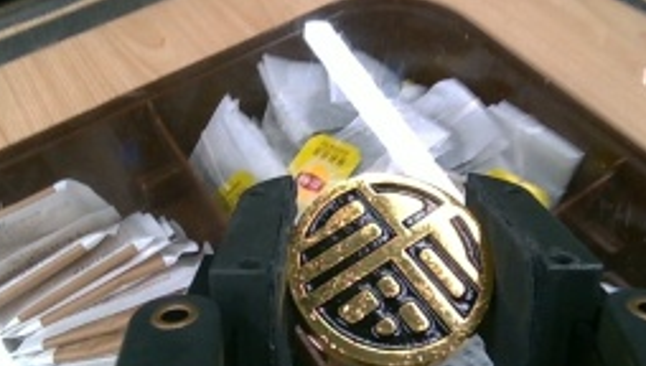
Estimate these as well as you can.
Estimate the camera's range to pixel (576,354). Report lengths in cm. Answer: From the look of it, pixel (576,354) is 7.2cm from the camera.
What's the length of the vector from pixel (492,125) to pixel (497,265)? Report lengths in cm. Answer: The 3D distance between pixel (492,125) and pixel (497,265) comes to 13.5cm.
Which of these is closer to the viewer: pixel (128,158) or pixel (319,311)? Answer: Of pixel (128,158) and pixel (319,311), nearest the camera position is pixel (319,311).
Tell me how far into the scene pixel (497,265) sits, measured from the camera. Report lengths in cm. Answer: Looking through the camera, pixel (497,265) is about 8.3cm away.
